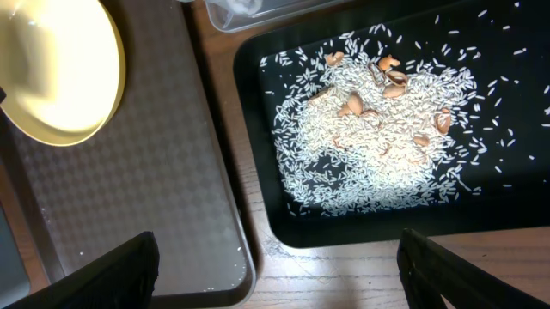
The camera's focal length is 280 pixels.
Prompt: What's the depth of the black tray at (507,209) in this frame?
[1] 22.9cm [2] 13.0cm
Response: [1]

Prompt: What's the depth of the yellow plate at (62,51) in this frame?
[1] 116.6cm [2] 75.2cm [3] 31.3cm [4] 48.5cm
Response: [3]

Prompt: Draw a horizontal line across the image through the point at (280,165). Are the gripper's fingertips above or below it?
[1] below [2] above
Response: [1]

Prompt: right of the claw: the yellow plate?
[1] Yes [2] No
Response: [2]

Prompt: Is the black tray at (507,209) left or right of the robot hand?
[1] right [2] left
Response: [1]

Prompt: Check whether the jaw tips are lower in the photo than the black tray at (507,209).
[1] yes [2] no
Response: [1]

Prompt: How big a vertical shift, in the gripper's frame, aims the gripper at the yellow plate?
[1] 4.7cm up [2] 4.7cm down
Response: [1]

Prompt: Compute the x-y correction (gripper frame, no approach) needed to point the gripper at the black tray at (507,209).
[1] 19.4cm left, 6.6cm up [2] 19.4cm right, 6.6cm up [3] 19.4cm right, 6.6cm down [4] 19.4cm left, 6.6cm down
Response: [3]

